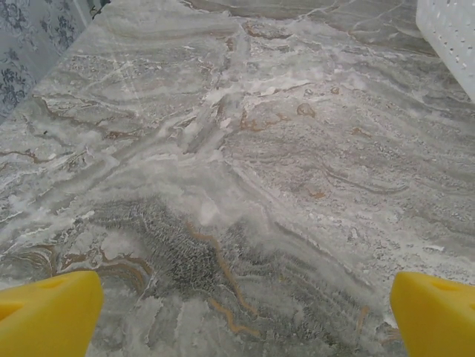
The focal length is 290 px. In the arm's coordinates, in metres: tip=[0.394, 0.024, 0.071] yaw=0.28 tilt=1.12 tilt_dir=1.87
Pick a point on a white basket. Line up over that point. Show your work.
White basket: at (446, 21)
Spot straight below the gripper: (249, 325)
Error right in the image ≈ 0.153 m
Error up in the image ≈ 0.198 m
Image right, in the arm's axes = (cos(yaw), sin(yaw)) = (cos(0.28), sin(0.28)) = (0.961, 0.276)
Image up, in the arm's axes = (-sin(yaw), cos(yaw)) = (-0.276, 0.961)
Move = error right * image right + error up * image up = 0.153 * (0.961, 0.276) + 0.198 * (-0.276, 0.961) = (0.092, 0.233) m
Target = tip + move = (0.394, 0.024) + (0.092, 0.233) = (0.486, 0.257) m
Distance to move = sqrt(0.092^2 + 0.233^2) = 0.251 m
Lined up before moving (within 0.02 m)? 0.251 >= 0.02, so no
